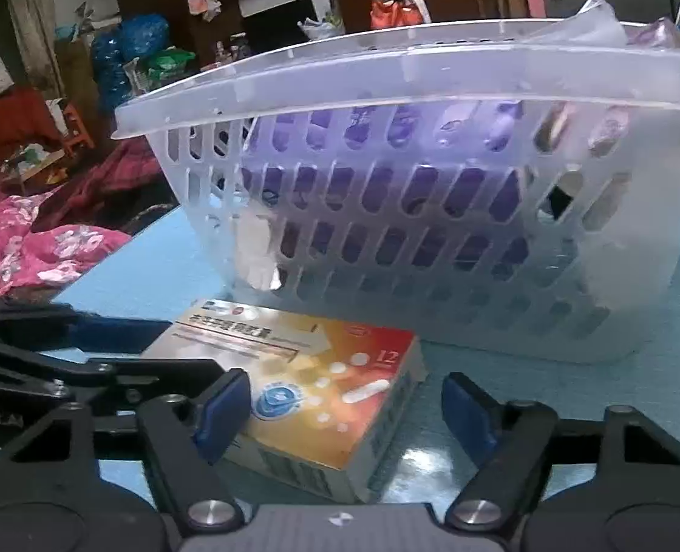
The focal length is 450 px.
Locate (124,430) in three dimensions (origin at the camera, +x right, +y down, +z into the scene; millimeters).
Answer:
(-44, 31, 81)

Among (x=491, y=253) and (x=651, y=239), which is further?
(x=491, y=253)

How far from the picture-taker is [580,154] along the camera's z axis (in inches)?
4.77

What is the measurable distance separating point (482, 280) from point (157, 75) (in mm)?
3129

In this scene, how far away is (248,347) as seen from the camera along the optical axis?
0.191 metres

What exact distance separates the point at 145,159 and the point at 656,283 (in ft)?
4.411

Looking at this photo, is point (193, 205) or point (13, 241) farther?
point (13, 241)

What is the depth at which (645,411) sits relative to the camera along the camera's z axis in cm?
14.3

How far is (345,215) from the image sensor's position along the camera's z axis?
0.599ft

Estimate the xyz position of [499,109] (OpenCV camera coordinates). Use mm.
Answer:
(48, -50, 124)

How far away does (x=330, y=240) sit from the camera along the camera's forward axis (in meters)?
0.196

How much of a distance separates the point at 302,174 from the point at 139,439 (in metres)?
0.125

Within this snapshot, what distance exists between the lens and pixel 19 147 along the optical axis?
7.555 ft

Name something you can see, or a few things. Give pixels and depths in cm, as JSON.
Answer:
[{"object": "basket", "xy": [444, 207], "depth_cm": 15.8}, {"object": "box", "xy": [317, 389], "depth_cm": 16.3}]

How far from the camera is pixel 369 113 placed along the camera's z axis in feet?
0.477

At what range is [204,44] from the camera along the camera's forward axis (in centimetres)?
281.9

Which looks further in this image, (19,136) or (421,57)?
(19,136)

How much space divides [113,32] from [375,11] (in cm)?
193.7
